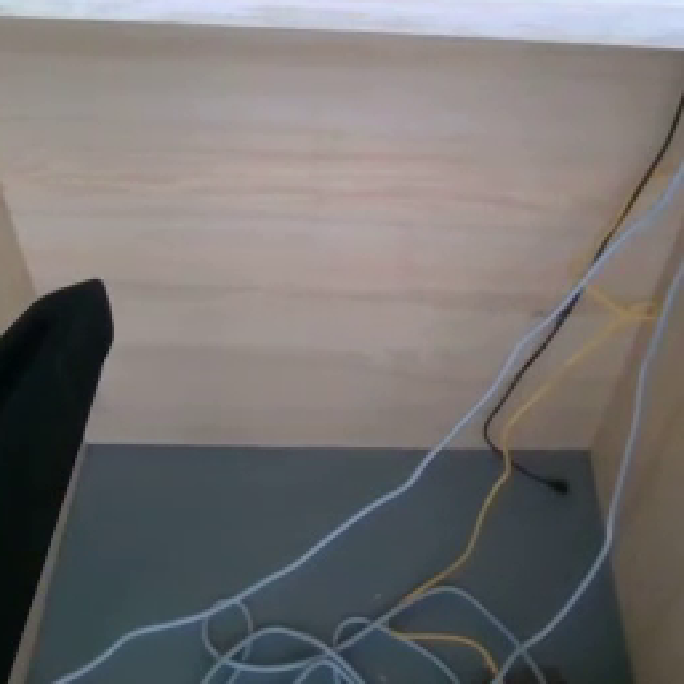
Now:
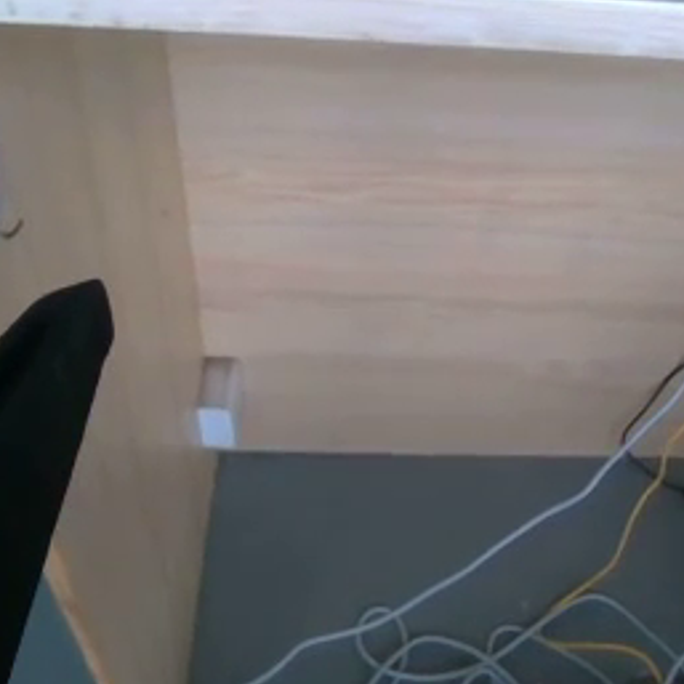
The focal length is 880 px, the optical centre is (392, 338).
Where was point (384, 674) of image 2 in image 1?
[224, 665]
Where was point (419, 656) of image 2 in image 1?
[262, 646]
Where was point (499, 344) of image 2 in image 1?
[341, 335]
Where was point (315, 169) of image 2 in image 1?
[119, 158]
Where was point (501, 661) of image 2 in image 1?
[344, 652]
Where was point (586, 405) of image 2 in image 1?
[444, 397]
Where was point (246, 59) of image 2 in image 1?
[26, 49]
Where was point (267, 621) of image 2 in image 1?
[113, 610]
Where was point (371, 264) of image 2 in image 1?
[196, 254]
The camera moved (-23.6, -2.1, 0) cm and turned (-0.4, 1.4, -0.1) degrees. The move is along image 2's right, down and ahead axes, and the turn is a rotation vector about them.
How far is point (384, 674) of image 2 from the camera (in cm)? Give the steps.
Match in image 1: (224, 665)
Lens distortion: small
Without the rotation = (224, 665) rotated by (0.4, -1.4, 0.1) degrees = (201, 659)
Parallax in x = 201 - 384 = -183 px
Pixels from centre = 201 - 392 = -191 px
Depth = (focal length * move right - pixels from centre * move ahead) / parallax = (880 * (-23.6) - (-191) * 0) / (-183) = (-20768 - 0) / (-183) = -20768 / (-183) = 113.5 cm
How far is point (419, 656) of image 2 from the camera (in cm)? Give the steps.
Match in image 1: (262, 646)
Lens distortion: small
Without the rotation = (262, 646) rotated by (0.4, -1.4, 0.1) degrees = (240, 640)
Parallax in x = 240 - 419 = -179 px
Pixels from centre = 240 - 392 = -152 px
Depth = (focal length * move right - pixels from centre * move ahead) / parallax = (880 * (-23.6) - (-152) * 0) / (-179) = (-20768 - 0) / (-179) = -20768 / (-179) = 116.0 cm
